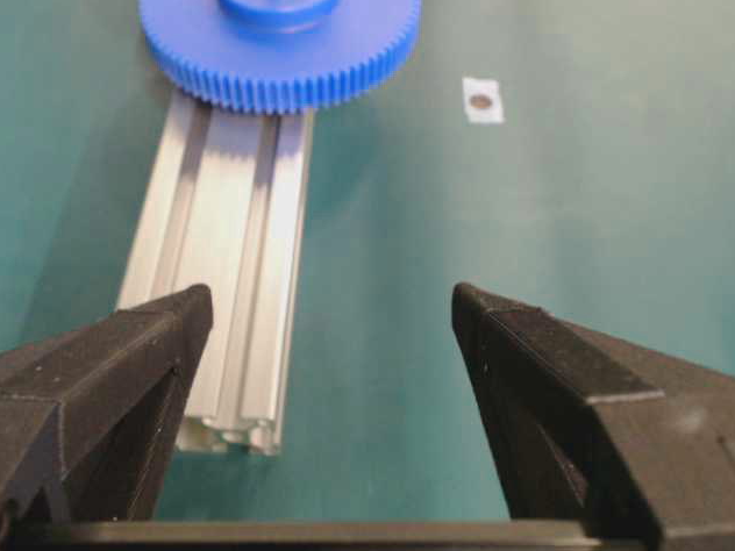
distance camera point (484, 283)
In centimeters, please. A rough figure will do. Reply in plain English.

The camera sees point (484, 283) at a depth of 30 centimeters.

distance camera point (525, 231)
In centimeters, please. A rough figure will do. Reply in plain English.

The camera sees point (525, 231) at a depth of 32 centimeters.

distance camera point (72, 398)
In centimeters, please. A rough figure will do. Reply in plain English.

The camera sees point (72, 398) at a depth of 10 centimeters.

